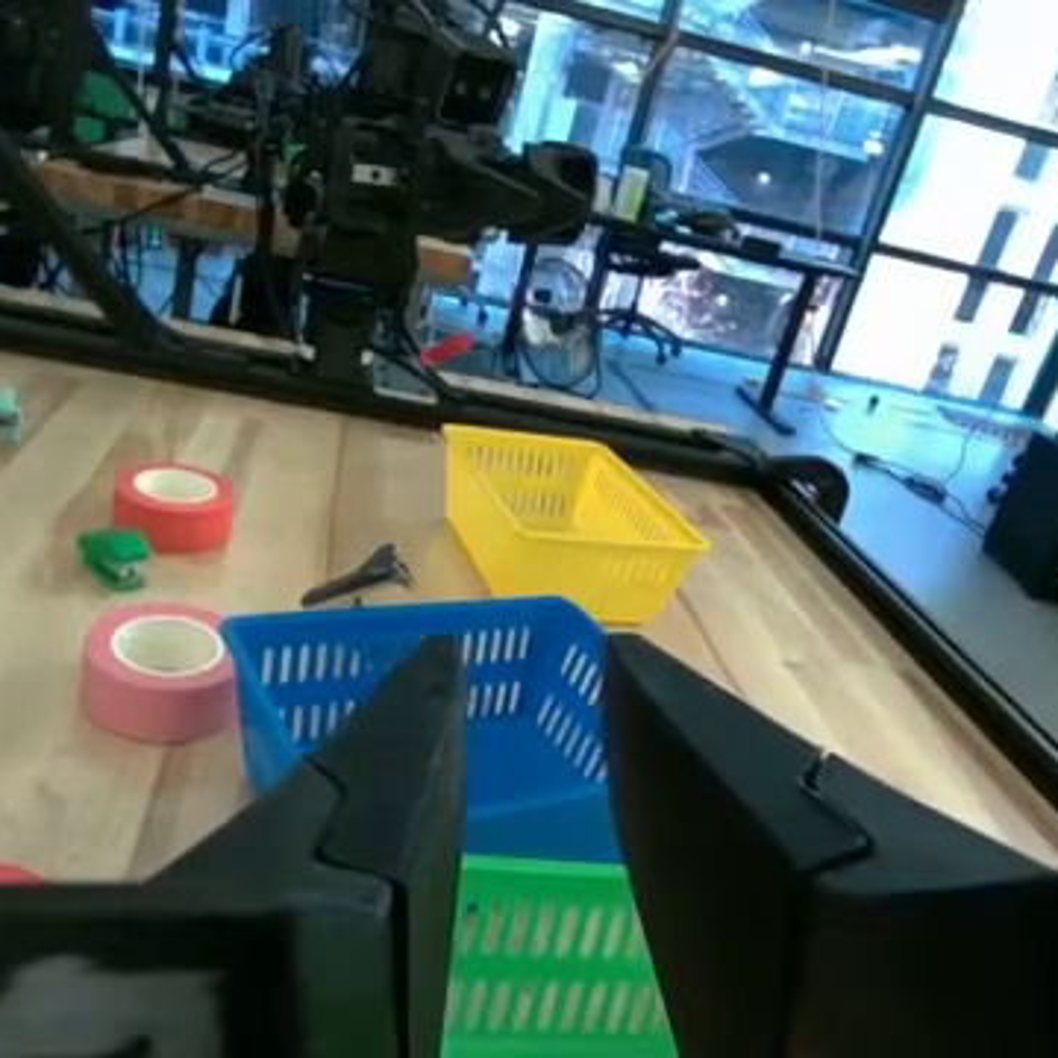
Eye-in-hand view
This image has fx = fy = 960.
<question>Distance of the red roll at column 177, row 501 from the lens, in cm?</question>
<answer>49.1 centimeters.</answer>
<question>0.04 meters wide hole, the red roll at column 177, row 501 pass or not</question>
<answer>No.</answer>
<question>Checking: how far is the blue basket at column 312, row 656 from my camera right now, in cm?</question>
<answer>35.5 centimeters.</answer>
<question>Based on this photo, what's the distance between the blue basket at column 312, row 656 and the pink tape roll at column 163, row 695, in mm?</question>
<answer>56 millimeters.</answer>
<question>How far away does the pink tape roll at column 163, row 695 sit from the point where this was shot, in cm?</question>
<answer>35.0 centimeters.</answer>
